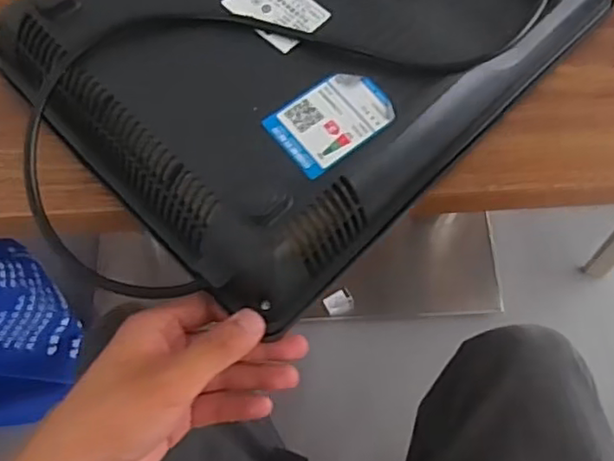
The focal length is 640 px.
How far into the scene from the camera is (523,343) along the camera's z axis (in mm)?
619

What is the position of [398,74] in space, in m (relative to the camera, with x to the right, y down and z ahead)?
(0.054, -0.091, 0.363)

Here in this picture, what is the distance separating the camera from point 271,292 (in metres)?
0.340

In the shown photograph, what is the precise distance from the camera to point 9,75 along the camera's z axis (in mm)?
407

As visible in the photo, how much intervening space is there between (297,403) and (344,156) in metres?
0.783

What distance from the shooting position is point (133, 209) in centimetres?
37.5

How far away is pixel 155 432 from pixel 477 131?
0.837 ft

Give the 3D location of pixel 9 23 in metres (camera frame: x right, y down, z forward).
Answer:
(-0.182, -0.128, 0.391)

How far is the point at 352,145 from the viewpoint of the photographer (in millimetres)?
345

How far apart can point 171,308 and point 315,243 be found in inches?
3.43

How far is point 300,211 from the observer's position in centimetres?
33.5

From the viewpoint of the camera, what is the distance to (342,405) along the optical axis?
1058 millimetres

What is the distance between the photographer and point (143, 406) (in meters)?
0.312

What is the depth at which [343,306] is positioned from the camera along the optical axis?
107.8 cm

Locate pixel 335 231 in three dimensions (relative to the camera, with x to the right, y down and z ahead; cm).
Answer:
(1.6, 0.0, 34.7)
